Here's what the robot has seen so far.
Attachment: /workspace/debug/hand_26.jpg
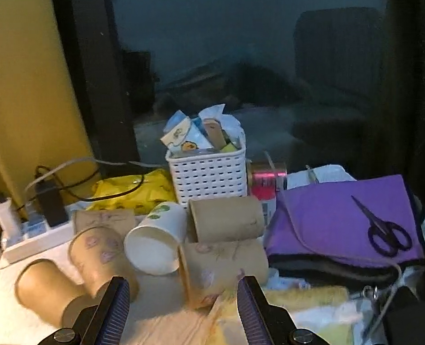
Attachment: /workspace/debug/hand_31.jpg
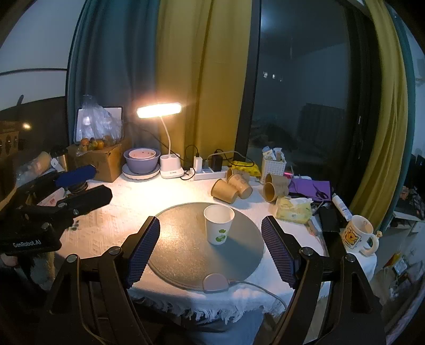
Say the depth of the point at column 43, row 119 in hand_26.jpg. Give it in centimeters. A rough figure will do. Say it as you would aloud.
Thirty-six centimetres
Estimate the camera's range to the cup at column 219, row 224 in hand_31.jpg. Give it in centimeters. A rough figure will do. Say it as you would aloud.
Thirty-four centimetres
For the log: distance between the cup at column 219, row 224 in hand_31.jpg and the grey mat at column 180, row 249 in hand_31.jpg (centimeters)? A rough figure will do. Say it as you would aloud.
Twelve centimetres
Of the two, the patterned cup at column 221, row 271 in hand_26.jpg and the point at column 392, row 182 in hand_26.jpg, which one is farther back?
The point at column 392, row 182 in hand_26.jpg
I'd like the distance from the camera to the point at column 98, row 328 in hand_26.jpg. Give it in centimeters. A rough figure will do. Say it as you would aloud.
Eight centimetres
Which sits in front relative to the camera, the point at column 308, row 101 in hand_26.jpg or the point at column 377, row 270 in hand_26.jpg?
The point at column 377, row 270 in hand_26.jpg
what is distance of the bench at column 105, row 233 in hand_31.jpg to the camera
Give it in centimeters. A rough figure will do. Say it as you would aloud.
Thirty-five centimetres
